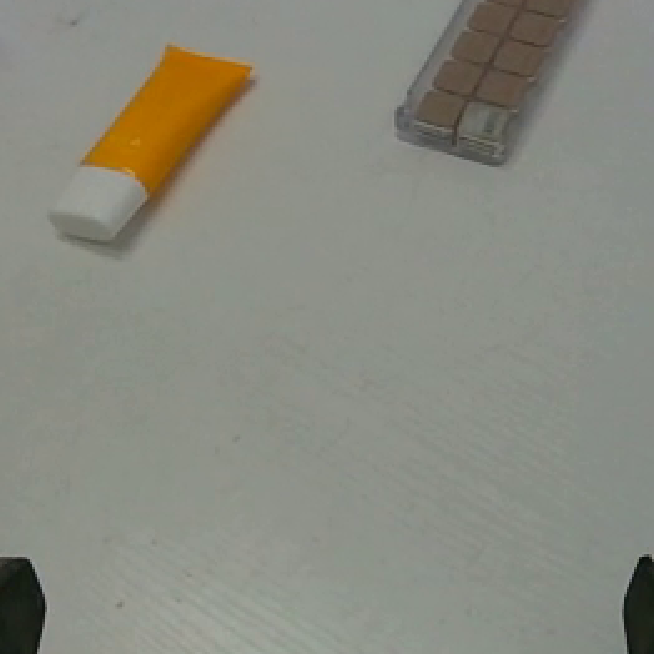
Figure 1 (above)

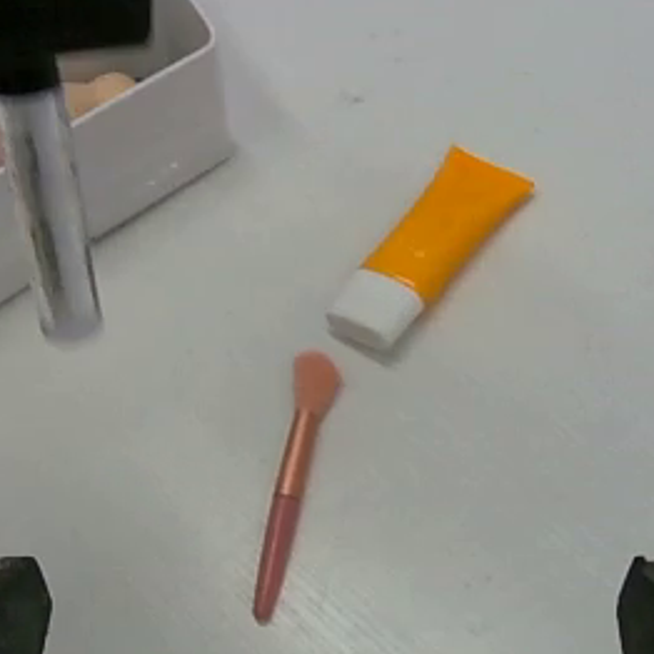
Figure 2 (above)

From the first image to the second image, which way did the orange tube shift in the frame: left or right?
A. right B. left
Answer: A
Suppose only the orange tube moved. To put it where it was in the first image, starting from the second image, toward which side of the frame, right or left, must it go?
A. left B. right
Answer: A
